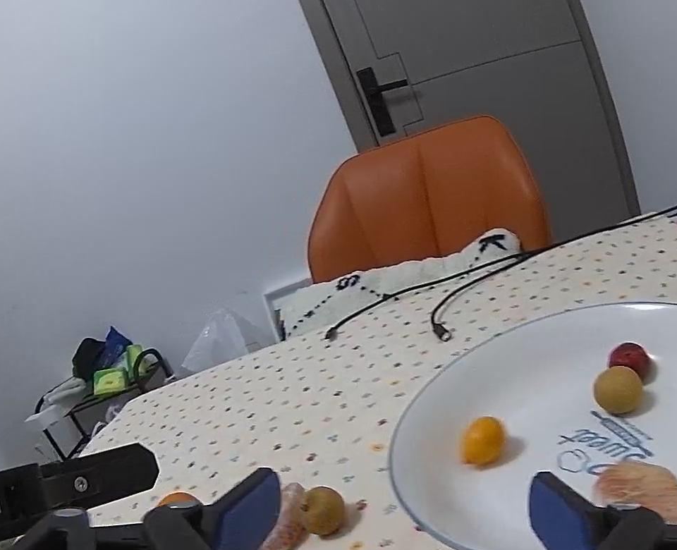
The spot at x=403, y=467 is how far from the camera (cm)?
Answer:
Around 24 cm.
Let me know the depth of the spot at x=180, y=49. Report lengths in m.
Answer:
Depth: 1.69 m.
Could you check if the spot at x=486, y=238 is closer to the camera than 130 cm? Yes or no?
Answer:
yes
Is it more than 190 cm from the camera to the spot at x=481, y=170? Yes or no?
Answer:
no
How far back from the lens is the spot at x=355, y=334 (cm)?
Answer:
That's 55 cm.
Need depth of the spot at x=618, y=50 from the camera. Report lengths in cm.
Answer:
The camera is 136 cm from the spot at x=618, y=50.
